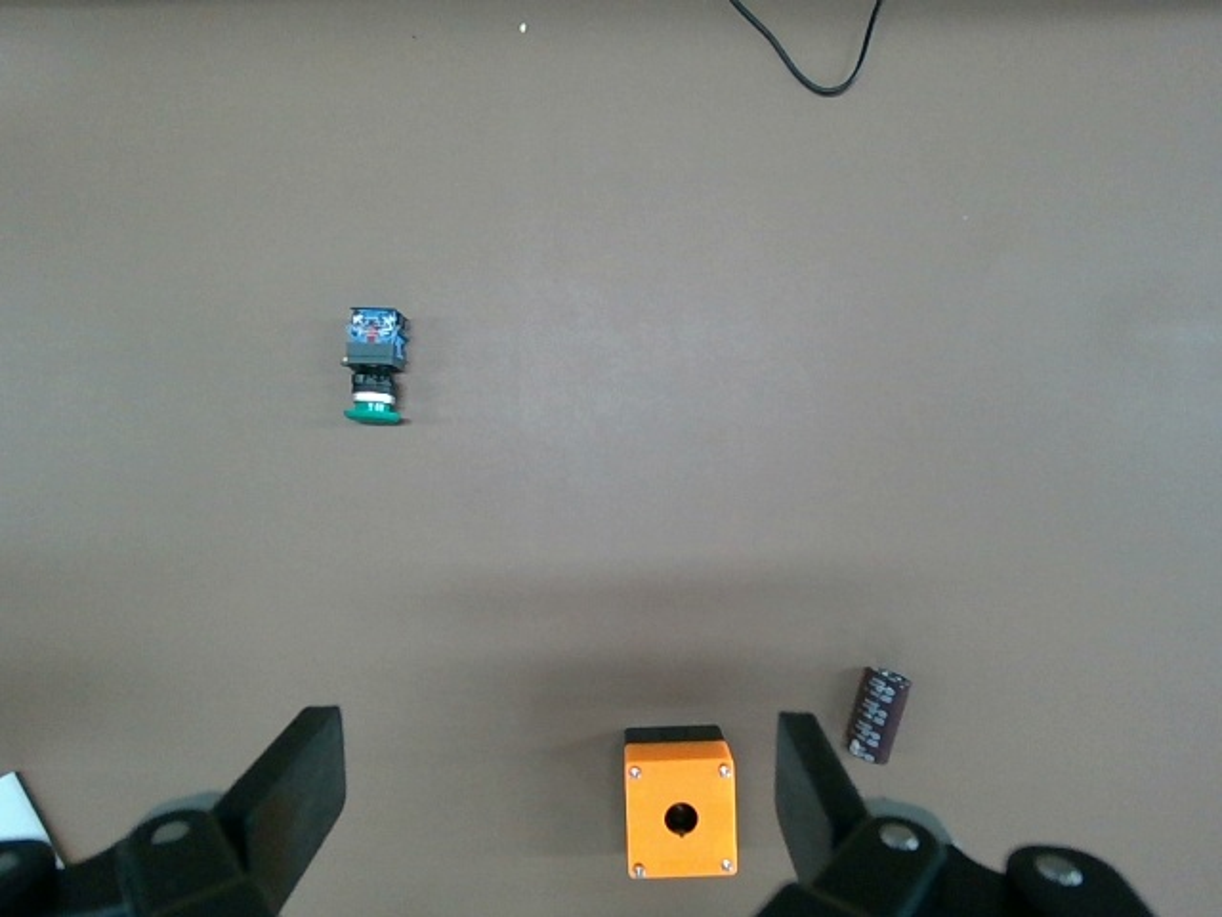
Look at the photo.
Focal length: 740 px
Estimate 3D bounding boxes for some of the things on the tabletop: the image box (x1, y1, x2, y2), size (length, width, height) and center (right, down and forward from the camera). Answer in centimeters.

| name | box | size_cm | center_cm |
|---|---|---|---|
| orange box | [624, 726, 739, 879] | [8.3, 7.1, 6.1] | [4.6, 23.5, 51.4] |

